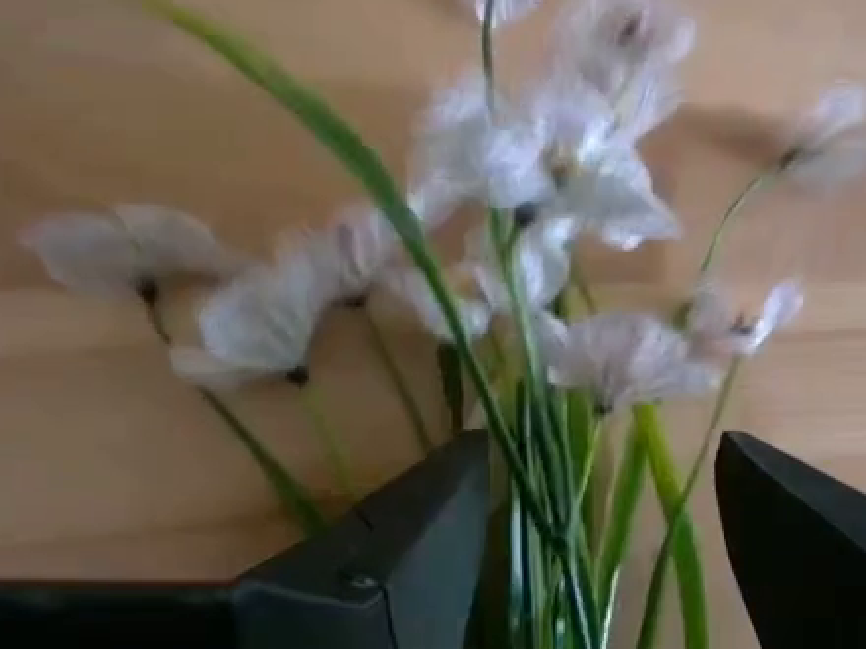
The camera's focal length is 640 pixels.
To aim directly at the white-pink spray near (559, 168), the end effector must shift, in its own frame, up.
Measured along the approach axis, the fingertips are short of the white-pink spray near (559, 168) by 2 inches.
